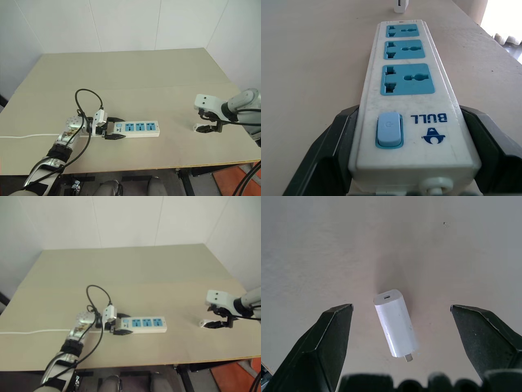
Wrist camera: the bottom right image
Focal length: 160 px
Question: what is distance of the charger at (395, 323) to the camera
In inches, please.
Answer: Measured from the camera, the charger at (395, 323) is 5.3 inches away.

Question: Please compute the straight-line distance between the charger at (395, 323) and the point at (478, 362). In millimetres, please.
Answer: As the crow flies, the charger at (395, 323) to the point at (478, 362) is 70 millimetres.

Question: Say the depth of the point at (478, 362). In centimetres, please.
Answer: Measured from the camera, the point at (478, 362) is 7.7 centimetres away.

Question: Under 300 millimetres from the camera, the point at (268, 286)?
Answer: yes

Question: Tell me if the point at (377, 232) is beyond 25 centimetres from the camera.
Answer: no

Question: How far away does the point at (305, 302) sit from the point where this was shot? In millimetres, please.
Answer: The z-distance from the camera to the point at (305, 302) is 146 millimetres.

